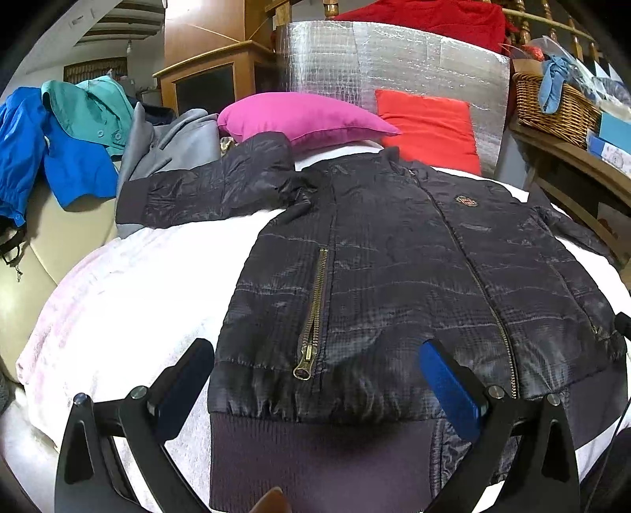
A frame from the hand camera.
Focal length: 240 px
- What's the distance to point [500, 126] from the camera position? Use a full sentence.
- Point [500, 126] lies at roughly 73 cm from the camera.
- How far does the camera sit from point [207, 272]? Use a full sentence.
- Point [207, 272] lies at roughly 25 cm from the camera.
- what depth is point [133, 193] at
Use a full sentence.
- The distance between the camera and point [133, 193] comes out to 36 cm.
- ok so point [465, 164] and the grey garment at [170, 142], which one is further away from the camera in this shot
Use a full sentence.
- Between the grey garment at [170, 142] and point [465, 164], the one that lies farther from the camera is point [465, 164].
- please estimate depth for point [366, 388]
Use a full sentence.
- Point [366, 388] lies at roughly 14 cm from the camera.
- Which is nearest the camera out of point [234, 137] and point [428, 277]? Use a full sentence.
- Of point [234, 137] and point [428, 277], the shallower in depth is point [428, 277].
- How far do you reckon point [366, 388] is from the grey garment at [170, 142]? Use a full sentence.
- The segment joining point [366, 388] and the grey garment at [170, 142] has a length of 66 cm.
